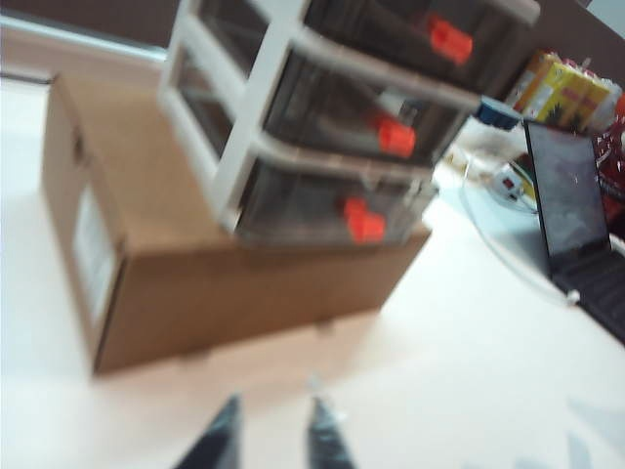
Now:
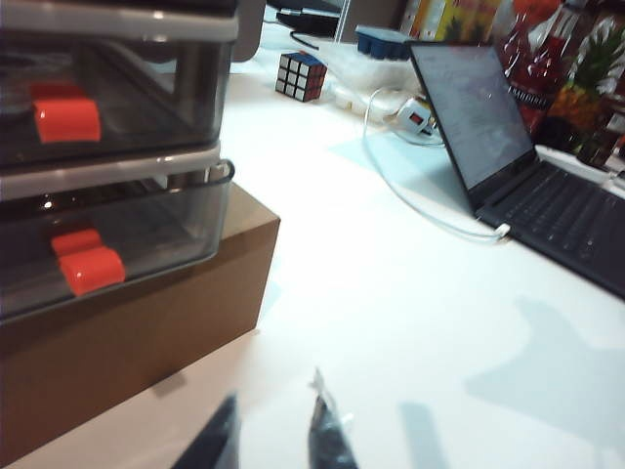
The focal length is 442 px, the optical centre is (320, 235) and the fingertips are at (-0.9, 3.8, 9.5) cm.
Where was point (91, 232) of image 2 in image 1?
[360, 206]
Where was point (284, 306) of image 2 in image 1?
[400, 302]
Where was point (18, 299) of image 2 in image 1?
[315, 233]
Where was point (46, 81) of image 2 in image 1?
[382, 112]
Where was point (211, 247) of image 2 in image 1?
[402, 238]
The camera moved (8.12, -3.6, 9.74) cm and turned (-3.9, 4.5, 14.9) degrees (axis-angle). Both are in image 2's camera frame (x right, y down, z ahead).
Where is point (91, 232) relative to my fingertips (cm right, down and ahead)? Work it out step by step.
Match in image 1: (360, 206)
Lens distortion: small
With the camera's turn undone = (360, 206) rotated by (3.9, -4.5, -14.9) degrees = (313, 171)
Disparity in x = 313 - 91 = 222 px
Pixels from centre = 313 - 320 = -7 px
Depth = (focal length * move right - pixels from centre * move ahead) / disparity = (442 * 8.12 - (-7) * 9.74) / 222 = (3589.04 - (-68.18)) / 222 = 3657.22 / 222 = 16.5 cm
Right of the camera = (x - centre x) * depth / focal length = (91 - 320) * 16.5 / 442 = -8.5 cm
Down from the camera = (y - centre y) * depth / focal length = (232 - 235) * 16.5 / 442 = -0.1 cm
Offset = (right, down, depth) - fingertips = (-8.5, -0.1, 16.5) - (-0.9, 3.8, 9.5) = (-7.6, -3.9, 7.0) cm
Between the fingers? no
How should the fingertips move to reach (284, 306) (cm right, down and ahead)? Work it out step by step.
Match in image 1: (400, 302)
Lens distortion: small
With the camera's turn undone = (400, 302) rotated by (3.9, -4.5, -14.9) degrees = (375, 253)
Disparity in x = 375 - 284 = 91 px
Pixels from centre = 375 - 320 = 55 px
Depth = (focal length * move right - pixels from centre * move ahead) / disparity = (442 * 8.12 - 55 * 9.74) / 91 = (3589.04 - 535.7) / 91 = 3053.34 / 91 = 33.6 cm
Right of the camera = (x - centre x) * depth / focal length = (284 - 320) * 33.6 / 442 = -2.7 cm
Down from the camera = (y - centre y) * depth / focal length = (306 - 235) * 33.6 / 442 = 5.4 cm
Offset = (right, down, depth) - fingertips = (-2.7, 5.4, 33.6) - (-0.9, 3.8, 9.5) = (-1.8, 1.6, 24.1) cm
Between the fingers? no
